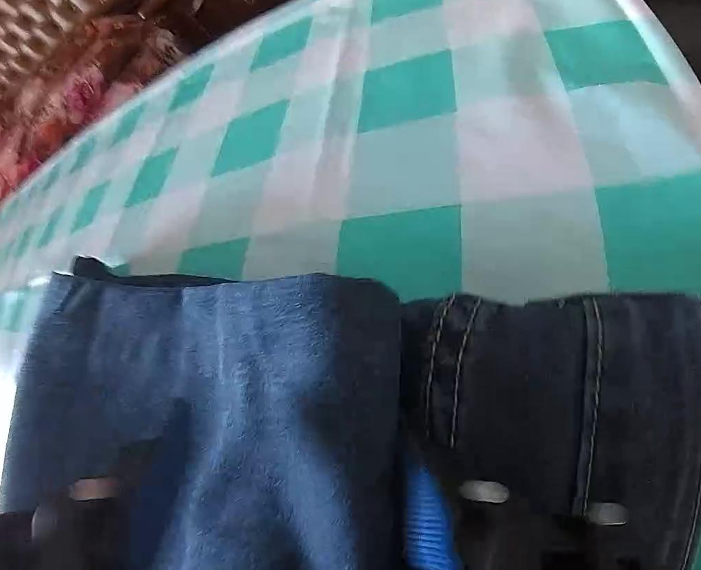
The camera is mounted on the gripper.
The depth at the brown tufted headboard at <21, 2> is 100.0 cm.
The z-distance from the camera to the checked table at <423, 119> is 19.9 cm.
The distance from the camera to the surface at <478, 178> is 17.0 cm.
